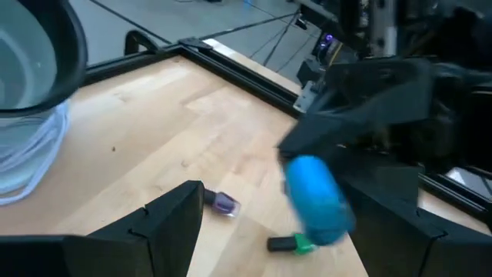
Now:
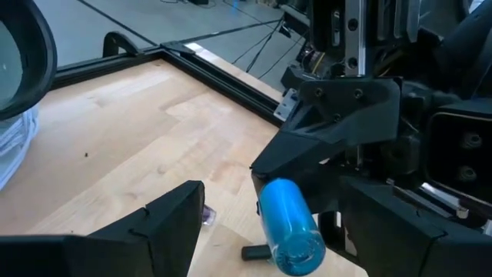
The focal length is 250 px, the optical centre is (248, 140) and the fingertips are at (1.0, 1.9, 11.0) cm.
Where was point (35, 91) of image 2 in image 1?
[69, 84]
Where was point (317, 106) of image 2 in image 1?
[343, 89]
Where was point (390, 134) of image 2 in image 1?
[421, 114]
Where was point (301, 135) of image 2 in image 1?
[327, 116]
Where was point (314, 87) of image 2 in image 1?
[339, 69]
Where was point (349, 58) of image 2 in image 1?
[378, 38]
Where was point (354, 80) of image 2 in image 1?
[382, 60]
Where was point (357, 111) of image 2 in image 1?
[386, 92]
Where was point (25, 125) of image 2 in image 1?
[58, 120]
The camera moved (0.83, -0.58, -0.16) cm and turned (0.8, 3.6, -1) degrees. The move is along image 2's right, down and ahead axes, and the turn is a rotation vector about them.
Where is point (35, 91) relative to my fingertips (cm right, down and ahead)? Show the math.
Same point in image 1: (69, 84)
Lens distortion: small
Corrected for the turn = (69, 84) rotated by (-0.8, -3.6, 1) degrees = (46, 82)
Parallax in x = 46 - 35 = 11 px
Pixels from centre = 46 - 248 = -202 px
Depth = (focal length · move right - pixels from centre · move ahead) / parallax = (250 · 0.83 - (-202) · (-0.16)) / 11 = (207.5 - 32.32) / 11 = 175.18 / 11 = 15.9 cm
Right of the camera ≈ -13.7 cm
Down from the camera ≈ -3.2 cm
Offset = (right, down, depth) - fingertips = (-13.7, -3.2, 15.9) - (1.0, 1.9, 11.0) = (-14.7, -5.1, 4.9) cm
Between the fingers? no
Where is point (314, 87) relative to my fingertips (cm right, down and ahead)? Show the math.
Same point in image 1: (339, 69)
Lens distortion: small
Corrected for the turn = (339, 69) rotated by (-0.8, -3.6, 1) degrees = (322, 76)
Parallax in y = 76 - 87 = -11 px
Pixels from centre = 76 - 140 = -64 px
Depth = (focal length · move down - pixels from centre · move ahead) / parallax = (250 · (-0.58) - (-64) · (-0.16)) / (-11) = (-145 - 10.24) / (-11) = -155.24 / (-11) = 14.1 cm
Right of the camera = (x - centre x) · depth / focal length = (314 - 248) · 14.1 / 250 = 3.7 cm
Down from the camera = (y - centre y) · depth / focal length = (87 - 140) · 14.1 / 250 = -3.0 cm
Offset = (right, down, depth) - fingertips = (3.7, -3.0, 14.1) - (1.0, 1.9, 11.0) = (2.7, -4.9, 3.1) cm
Between the fingers? no
